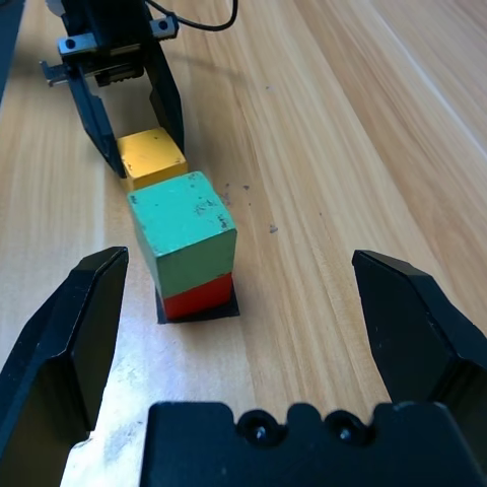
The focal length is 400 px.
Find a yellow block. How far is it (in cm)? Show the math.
Position in the image: (153, 159)
Edges: (124, 165), (178, 148)
Apparent size = √((178 − 124)² + (165 − 148)²) = 57 px
Physical size ≈ 3.9 cm
Depth = focal length × physical size / apparent size = 400 × 3.9 / 57 = 27.4 cm
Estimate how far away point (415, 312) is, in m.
0.10
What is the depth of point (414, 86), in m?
0.36
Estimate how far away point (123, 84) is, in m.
0.36
